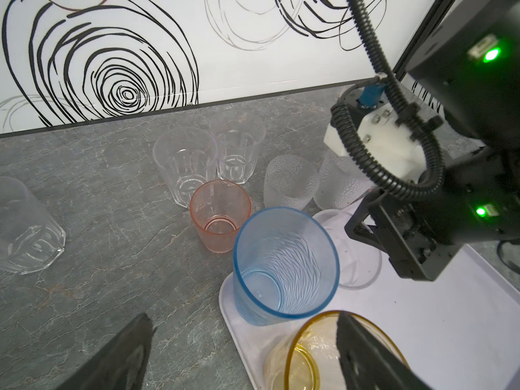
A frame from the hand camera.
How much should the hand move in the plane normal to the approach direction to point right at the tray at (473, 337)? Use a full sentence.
It's 30.0 cm right and 19.1 cm down in the gripper's frame.
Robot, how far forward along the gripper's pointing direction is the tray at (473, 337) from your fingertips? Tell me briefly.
About 11.3 cm, forward only.
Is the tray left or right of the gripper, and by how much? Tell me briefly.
30.0 cm right, roughly.
